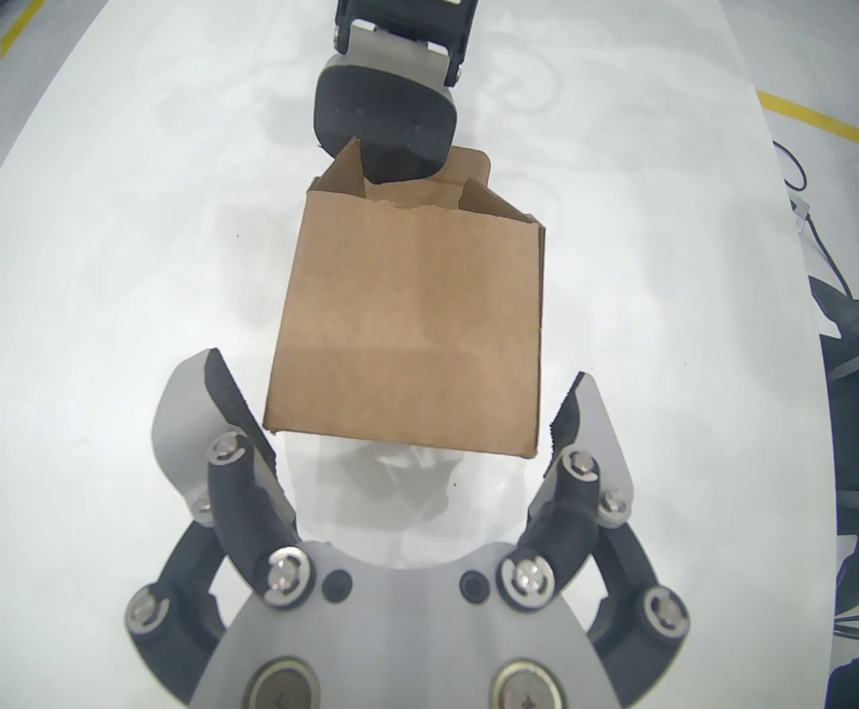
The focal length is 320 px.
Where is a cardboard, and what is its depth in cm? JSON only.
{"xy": [410, 336], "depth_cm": 10.0}
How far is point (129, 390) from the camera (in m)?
0.165
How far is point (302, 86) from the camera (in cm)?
21.6
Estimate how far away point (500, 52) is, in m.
0.237
